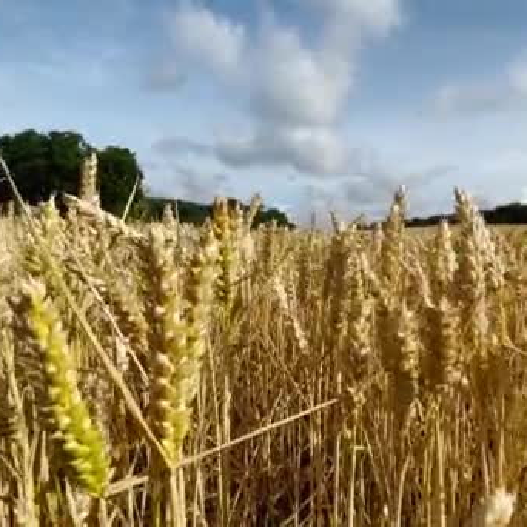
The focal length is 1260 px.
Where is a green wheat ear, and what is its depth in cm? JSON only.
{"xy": [63, 389], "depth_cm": 47.0}
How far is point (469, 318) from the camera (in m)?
0.494
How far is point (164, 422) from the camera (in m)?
0.471
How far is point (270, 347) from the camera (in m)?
0.550
